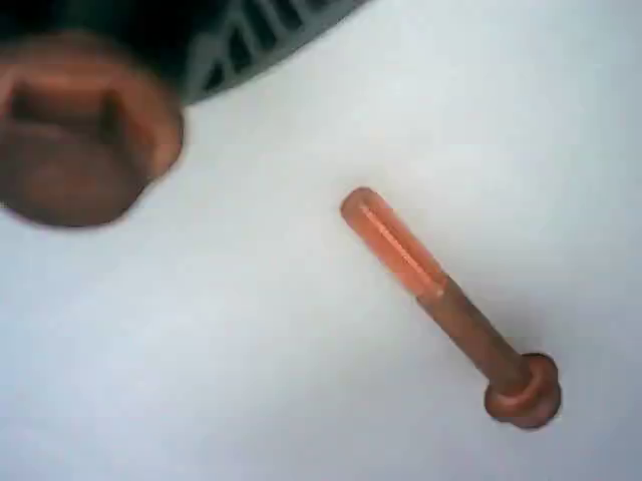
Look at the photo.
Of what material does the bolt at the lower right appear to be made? The bolt appears to be made of metal.
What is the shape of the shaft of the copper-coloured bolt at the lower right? Long, straight and cylindrical
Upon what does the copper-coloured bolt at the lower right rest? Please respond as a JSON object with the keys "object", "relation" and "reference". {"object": "copper-coloured bolt", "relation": "on", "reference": "white surface"}
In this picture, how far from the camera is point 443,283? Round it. 5 inches
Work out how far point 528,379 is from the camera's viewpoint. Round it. 5 inches
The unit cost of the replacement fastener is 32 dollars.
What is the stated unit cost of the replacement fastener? The stated unit cost of the replacement fastener is 32 dollars.
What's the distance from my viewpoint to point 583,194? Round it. 5 inches
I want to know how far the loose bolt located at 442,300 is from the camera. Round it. 5 inches
